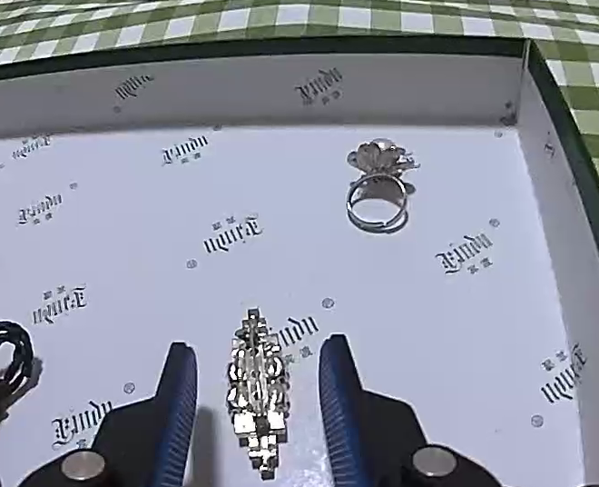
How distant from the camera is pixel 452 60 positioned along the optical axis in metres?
0.185

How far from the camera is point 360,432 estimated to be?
9.1 cm

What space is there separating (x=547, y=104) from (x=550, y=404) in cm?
9.3

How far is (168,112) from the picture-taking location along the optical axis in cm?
21.1

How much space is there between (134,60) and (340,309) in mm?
124

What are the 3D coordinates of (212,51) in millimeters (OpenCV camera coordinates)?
(-31, -70, 194)

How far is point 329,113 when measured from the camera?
206 millimetres

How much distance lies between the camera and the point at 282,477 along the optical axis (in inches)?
4.94

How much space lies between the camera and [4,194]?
0.656ft

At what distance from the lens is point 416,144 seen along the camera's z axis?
0.195 m

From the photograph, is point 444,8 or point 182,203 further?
point 444,8

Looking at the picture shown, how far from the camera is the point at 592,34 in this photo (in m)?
0.232

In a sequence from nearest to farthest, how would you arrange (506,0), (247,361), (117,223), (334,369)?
1. (334,369)
2. (247,361)
3. (117,223)
4. (506,0)

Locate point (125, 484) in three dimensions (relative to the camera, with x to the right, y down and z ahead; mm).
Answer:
(-25, 36, 74)

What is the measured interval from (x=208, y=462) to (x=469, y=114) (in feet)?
0.492

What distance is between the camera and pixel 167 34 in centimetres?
25.9

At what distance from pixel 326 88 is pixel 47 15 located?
0.224 m

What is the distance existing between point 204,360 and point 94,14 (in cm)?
23.6

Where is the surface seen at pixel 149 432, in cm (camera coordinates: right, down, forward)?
(-2.4, 3.1, 8.5)

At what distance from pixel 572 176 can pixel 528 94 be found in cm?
4.8

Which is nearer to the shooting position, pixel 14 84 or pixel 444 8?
pixel 14 84

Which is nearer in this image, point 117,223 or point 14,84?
point 117,223

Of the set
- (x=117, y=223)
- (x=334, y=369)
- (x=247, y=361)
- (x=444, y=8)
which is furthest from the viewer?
(x=444, y=8)
